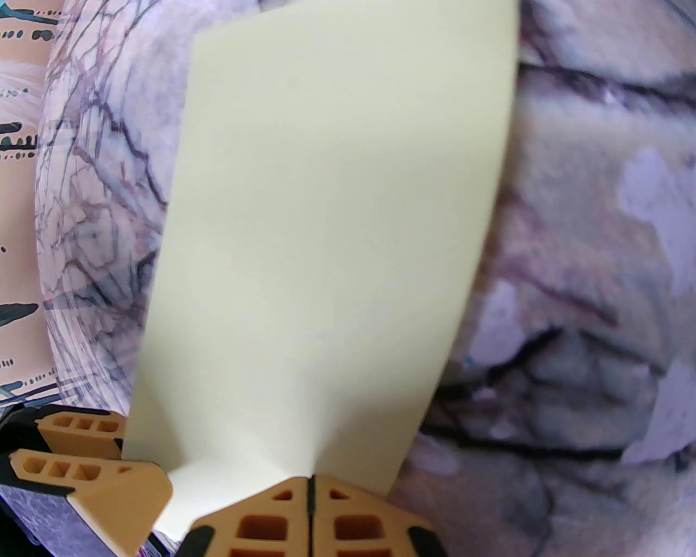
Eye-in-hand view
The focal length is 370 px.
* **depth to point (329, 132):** 0.073 m
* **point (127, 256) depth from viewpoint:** 0.149 m
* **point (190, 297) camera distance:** 0.113 m
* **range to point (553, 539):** 0.050 m
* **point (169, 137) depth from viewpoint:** 0.112 m
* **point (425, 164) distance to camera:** 0.061 m
